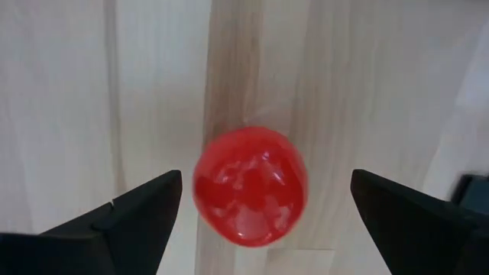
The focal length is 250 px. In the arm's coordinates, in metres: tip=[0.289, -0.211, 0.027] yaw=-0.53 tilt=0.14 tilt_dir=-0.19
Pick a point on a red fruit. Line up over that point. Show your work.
Red fruit: pixel (250, 187)
Where the gripper would land: (269, 183)
Offset right in the image ≈ -0.010 m
Offset up in the image ≈ 0.006 m
Image right, in the arm's axes = (cos(yaw), sin(yaw)) = (cos(-0.53), sin(-0.53)) = (0.863, -0.506)
Image up, in the arm's axes = (-sin(yaw), cos(yaw)) = (0.506, 0.863)
Move = offset right × image right + offset up × image up = -0.010 × (0.863, -0.506) + 0.006 × (0.506, 0.863) = (-0.006, 0.010) m
Goal = tip + move = (0.289, -0.211) + (-0.006, 0.010) = (0.283, -0.201) m
Length of the move = √((-0.006)² + 0.010²) = 0.012 m
Already lined up (within 0.02 m)? 0.012 < 0.02, so yes
